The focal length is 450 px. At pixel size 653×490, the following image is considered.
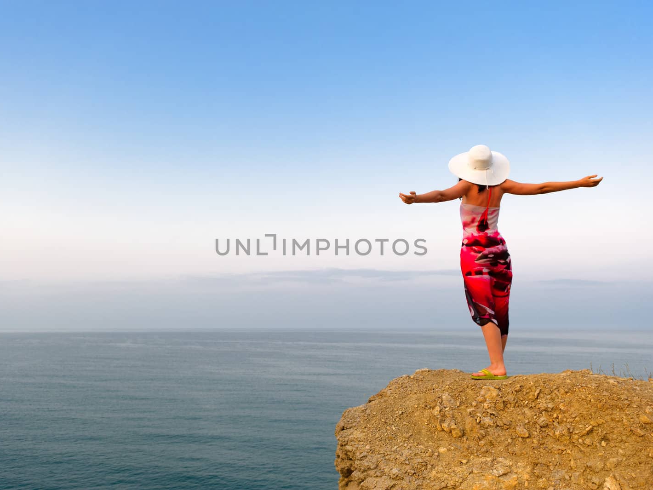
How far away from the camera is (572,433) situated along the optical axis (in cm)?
556

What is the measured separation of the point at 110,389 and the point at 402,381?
67.5 meters

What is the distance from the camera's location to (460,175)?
23.9 feet

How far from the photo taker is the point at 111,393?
61.2 m

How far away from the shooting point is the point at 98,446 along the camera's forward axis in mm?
37577

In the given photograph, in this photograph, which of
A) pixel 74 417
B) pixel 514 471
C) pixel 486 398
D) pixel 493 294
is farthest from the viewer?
pixel 74 417

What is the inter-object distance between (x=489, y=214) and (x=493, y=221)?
155mm

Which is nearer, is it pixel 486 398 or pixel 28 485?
pixel 486 398

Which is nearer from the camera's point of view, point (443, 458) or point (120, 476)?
point (443, 458)

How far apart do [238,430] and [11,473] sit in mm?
17748

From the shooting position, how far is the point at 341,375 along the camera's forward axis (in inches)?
2910

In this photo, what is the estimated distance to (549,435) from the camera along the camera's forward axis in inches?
223

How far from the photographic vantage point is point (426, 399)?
22.5 ft

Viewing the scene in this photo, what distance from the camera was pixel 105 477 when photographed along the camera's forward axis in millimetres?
30406

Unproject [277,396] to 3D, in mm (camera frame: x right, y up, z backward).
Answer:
(-6328, -19417, -57062)

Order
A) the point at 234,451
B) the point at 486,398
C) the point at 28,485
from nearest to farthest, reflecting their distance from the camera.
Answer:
the point at 486,398
the point at 28,485
the point at 234,451

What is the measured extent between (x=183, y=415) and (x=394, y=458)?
159 ft

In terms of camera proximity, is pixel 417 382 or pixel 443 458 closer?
pixel 443 458

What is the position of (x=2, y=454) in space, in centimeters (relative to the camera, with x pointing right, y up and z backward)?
(-2602, -1687, -3554)

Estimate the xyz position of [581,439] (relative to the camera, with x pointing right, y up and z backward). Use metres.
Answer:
(3.10, -2.36, -5.47)

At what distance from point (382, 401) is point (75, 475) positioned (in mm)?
32532

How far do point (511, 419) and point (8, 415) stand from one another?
58776 mm

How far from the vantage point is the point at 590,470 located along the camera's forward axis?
5.09 m
